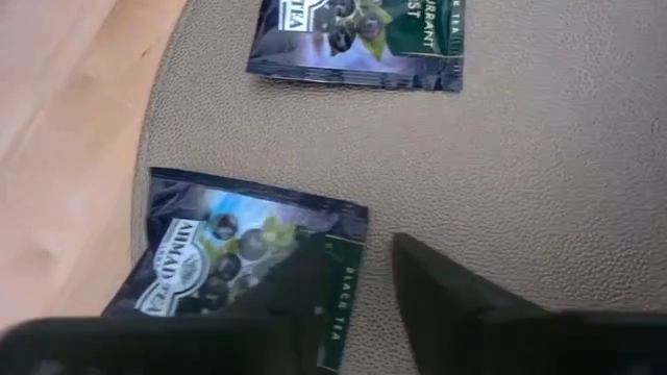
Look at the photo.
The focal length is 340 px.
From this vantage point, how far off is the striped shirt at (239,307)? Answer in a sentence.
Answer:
I'd need a view that shows the striped shirt, and this one doesn't.
how far between the spot at (253,109) and the spot at (348,259)
Answer in a sentence.
Answer:
The segment joining the spot at (253,109) and the spot at (348,259) has a length of 2.6 in.
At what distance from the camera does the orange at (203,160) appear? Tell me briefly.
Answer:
I don't see any orange in this image.
